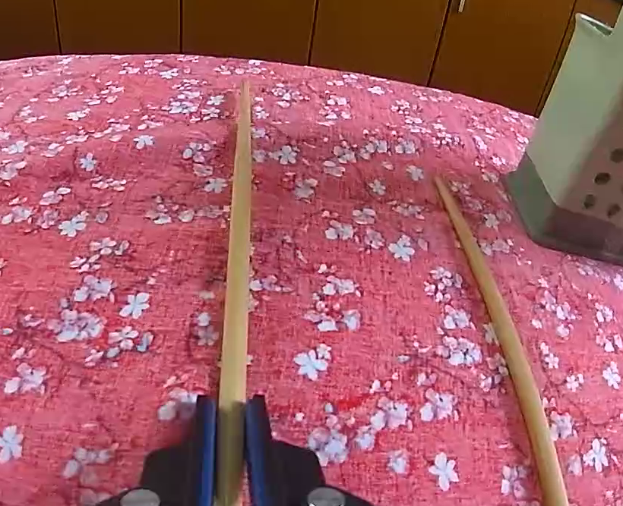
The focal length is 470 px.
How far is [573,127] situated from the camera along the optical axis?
19.1 cm

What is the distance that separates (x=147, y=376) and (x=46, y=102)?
0.191 meters

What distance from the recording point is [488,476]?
0.415 ft

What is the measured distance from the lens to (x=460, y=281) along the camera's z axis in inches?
7.25

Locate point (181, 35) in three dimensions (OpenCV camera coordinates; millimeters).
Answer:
(-352, -652, 1237)

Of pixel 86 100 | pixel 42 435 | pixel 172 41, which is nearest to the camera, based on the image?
pixel 42 435

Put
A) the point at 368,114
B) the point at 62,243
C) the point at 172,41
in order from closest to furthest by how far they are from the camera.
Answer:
the point at 62,243 < the point at 368,114 < the point at 172,41

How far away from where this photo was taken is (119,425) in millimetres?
115

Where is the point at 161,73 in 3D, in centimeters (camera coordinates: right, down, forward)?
(-9.0, -11.6, 26.9)

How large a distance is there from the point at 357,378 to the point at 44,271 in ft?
0.376

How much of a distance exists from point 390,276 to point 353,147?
0.279 feet

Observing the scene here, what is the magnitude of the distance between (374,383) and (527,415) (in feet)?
0.190

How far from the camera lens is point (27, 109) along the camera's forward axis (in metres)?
0.222

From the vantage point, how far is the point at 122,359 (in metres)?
0.130

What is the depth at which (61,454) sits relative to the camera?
0.342 feet

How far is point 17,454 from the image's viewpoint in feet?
0.331

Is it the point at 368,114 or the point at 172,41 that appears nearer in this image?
the point at 368,114

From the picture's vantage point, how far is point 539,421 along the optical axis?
140mm

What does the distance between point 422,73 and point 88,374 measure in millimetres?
1447

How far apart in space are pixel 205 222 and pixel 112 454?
3.81 inches

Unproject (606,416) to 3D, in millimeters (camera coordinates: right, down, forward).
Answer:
(120, 59, 150)

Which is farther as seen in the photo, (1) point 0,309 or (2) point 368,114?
(2) point 368,114
